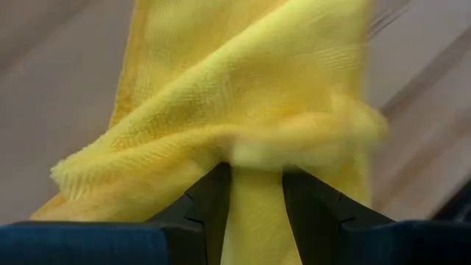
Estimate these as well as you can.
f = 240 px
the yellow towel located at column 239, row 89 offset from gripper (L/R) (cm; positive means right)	-0.9
